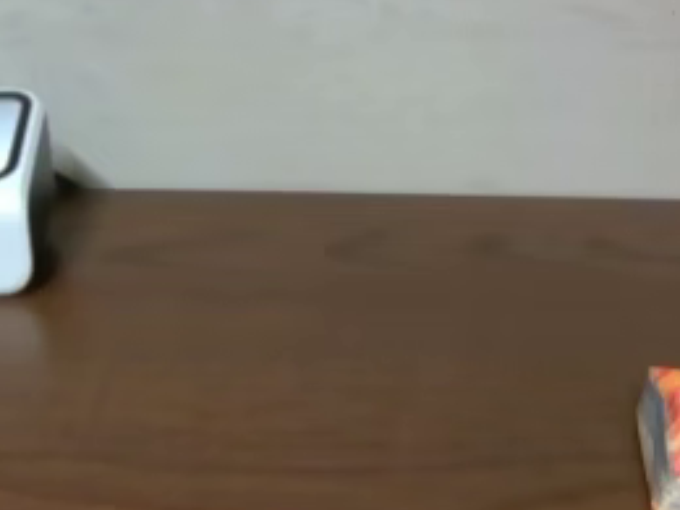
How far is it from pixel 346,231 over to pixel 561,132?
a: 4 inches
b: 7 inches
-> b
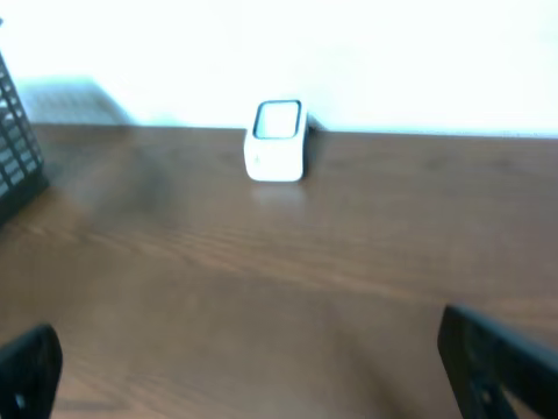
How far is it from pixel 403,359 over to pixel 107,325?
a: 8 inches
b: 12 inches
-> b
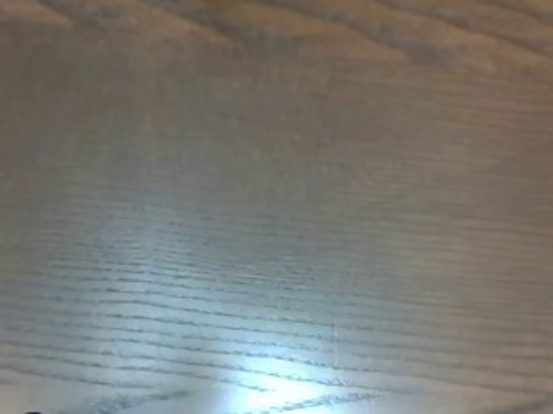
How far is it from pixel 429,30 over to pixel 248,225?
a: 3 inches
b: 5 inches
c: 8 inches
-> b
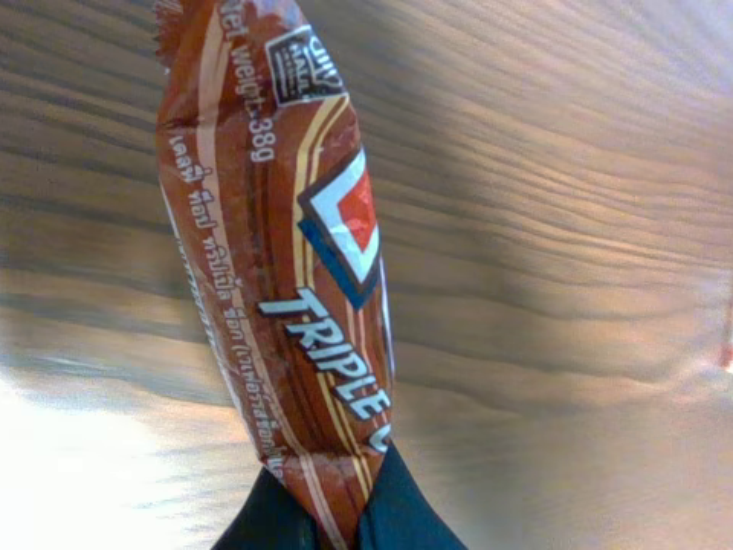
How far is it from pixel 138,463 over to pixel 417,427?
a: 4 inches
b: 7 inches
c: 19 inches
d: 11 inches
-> a
